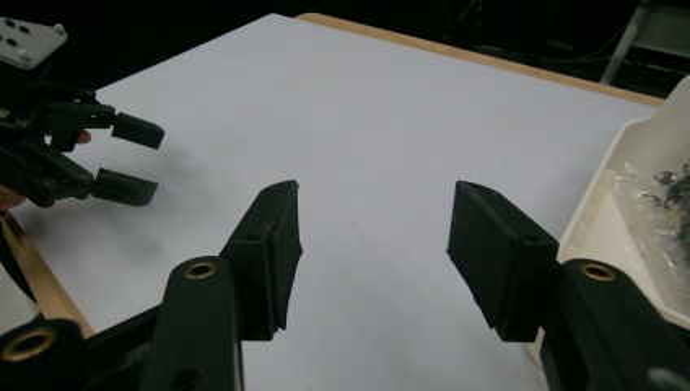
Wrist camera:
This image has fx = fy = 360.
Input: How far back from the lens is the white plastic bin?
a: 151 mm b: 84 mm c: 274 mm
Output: c
